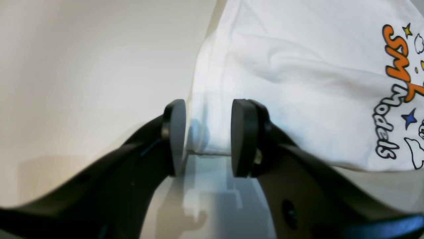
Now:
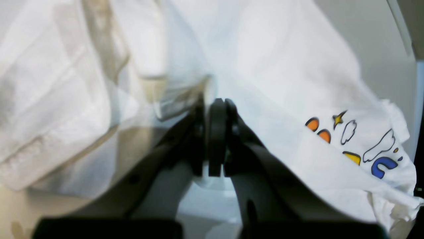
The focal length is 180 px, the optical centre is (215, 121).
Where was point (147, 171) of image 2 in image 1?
on the gripper
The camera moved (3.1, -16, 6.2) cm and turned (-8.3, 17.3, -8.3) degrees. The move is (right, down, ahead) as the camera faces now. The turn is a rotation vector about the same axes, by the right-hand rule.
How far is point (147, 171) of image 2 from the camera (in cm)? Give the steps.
Same point in image 1: it moves with the camera, so can't triangulate
Estimated depth ≈ 6.6 cm
